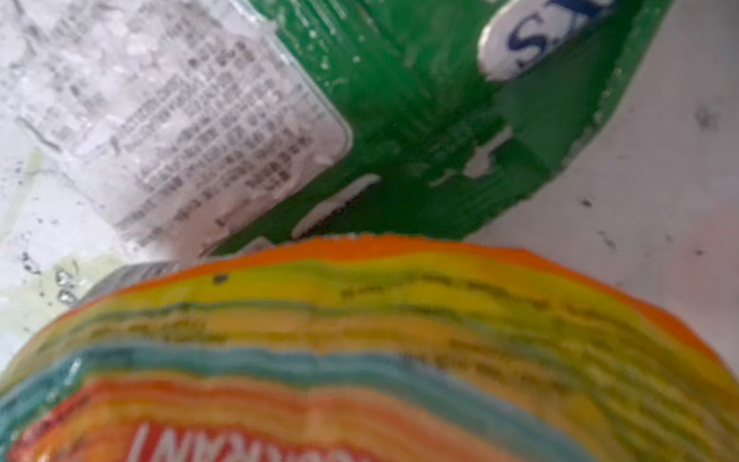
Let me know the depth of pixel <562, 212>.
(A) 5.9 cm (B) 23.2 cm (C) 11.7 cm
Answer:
C
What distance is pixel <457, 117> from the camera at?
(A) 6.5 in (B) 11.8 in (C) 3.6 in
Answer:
C
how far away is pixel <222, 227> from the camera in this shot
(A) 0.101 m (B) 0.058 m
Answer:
A
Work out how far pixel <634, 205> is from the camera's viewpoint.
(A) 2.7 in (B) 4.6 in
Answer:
B
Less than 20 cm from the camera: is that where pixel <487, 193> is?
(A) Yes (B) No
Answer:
A
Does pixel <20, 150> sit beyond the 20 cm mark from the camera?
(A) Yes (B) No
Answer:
B
